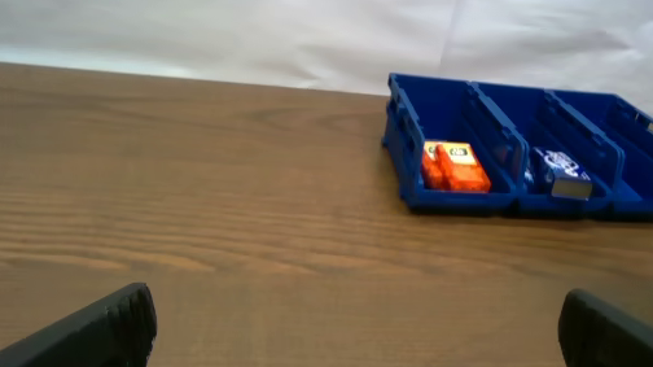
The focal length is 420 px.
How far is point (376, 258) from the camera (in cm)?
34.2
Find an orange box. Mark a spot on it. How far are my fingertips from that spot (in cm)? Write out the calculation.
Where the fingertips would meet: at (349, 313), depth ~ 9.6 cm
Orange box: at (463, 171), depth ~ 38.7 cm
Forward = object depth - fingertip depth = 38.7 - 9.6 = 29.1 cm
Right of the fingertips ~ 10.5 cm
Down from the fingertips ~ -2.3 cm
Total distance = sqrt(forward**2 + right**2 + down**2) = sqrt(29.1**2 + 10.5**2 + (-2.3)**2) = 31.0 cm
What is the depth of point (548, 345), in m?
0.293
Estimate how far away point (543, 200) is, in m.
0.385
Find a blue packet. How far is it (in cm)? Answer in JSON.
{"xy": [560, 178], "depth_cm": 37.6}
